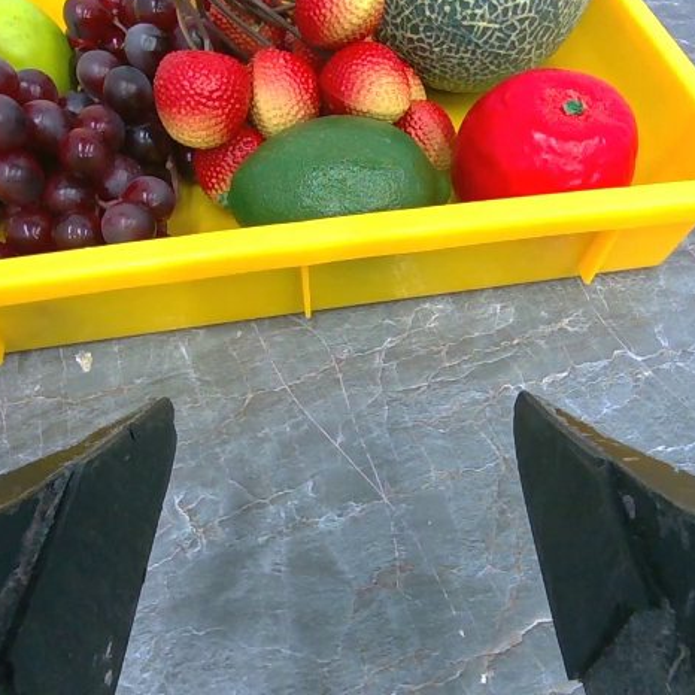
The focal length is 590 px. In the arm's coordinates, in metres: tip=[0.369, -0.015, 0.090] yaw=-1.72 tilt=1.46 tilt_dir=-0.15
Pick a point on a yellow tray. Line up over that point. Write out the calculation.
Yellow tray: pixel (212, 273)
Spot straight below the gripper: (344, 510)
Gap right in the picture ≈ -0.045 m
Gap up in the picture ≈ 0.067 m
Picture right, in the arm's axes = (cos(yaw), sin(yaw)) = (cos(-1.72), sin(-1.72)) = (-0.149, -0.989)
Picture up, in the arm's axes = (-sin(yaw), cos(yaw)) = (0.989, -0.149)
Move = gap right * picture right + gap up * picture up = -0.045 * (-0.149, -0.989) + 0.067 * (0.989, -0.149) = (0.073, 0.035) m
Goal = tip + move = (0.369, -0.015) + (0.073, 0.035) = (0.442, 0.020) m
Distance to move = sqrt(0.073^2 + 0.035^2) = 0.081 m
Lined up already (within 0.02 m)? 0.081 >= 0.02, so no
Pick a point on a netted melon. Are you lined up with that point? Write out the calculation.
Netted melon: pixel (467, 35)
Spot straight below the gripper: (344, 510)
Gap right in the picture ≈ 0.056 m
Gap up in the picture ≈ 0.198 m
Picture right, in the arm's axes = (cos(yaw), sin(yaw)) = (cos(-1.72), sin(-1.72)) = (-0.149, -0.989)
Picture up, in the arm's axes = (-sin(yaw), cos(yaw)) = (0.989, -0.149)
Move = gap right * picture right + gap up * picture up = 0.056 * (-0.149, -0.989) + 0.198 * (0.989, -0.149) = (0.187, -0.085) m
Goal = tip + move = (0.369, -0.015) + (0.187, -0.085) = (0.556, -0.100) m
Distance to move = sqrt(0.187^2 + (-0.085)^2) = 0.205 m
Lined up (within 0.02 m)? 0.205 >= 0.02, so no
